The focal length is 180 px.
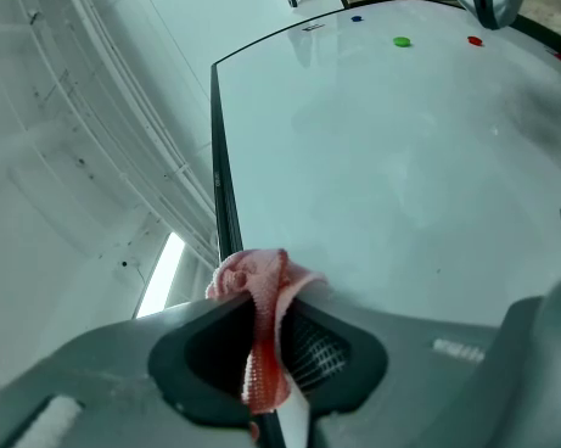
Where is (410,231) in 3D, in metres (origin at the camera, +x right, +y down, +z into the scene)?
(0.095, 0.008, 0.124)

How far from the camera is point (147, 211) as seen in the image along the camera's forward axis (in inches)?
83.03

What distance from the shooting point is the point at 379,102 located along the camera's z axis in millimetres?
156

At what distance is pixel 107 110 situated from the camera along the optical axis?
4.370ft

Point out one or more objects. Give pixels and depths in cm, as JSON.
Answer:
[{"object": "pink cloth", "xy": [254, 285], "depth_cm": 10.3}]

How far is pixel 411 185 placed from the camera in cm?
13.1

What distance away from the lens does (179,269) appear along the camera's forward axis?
2.345 m

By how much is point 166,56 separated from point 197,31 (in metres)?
0.482

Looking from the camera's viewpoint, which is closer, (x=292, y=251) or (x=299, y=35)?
(x=292, y=251)

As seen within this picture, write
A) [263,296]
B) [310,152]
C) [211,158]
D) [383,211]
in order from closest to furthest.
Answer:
[263,296]
[383,211]
[310,152]
[211,158]

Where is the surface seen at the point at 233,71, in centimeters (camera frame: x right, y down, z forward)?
(-10.8, -37.3, 34.7)

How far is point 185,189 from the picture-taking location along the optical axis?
2256 mm

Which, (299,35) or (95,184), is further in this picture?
(95,184)

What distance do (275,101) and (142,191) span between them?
2.306 m

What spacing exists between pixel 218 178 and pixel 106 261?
2.186 meters

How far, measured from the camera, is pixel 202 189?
2185 mm

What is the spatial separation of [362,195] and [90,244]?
7.544ft

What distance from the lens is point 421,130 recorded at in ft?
0.456
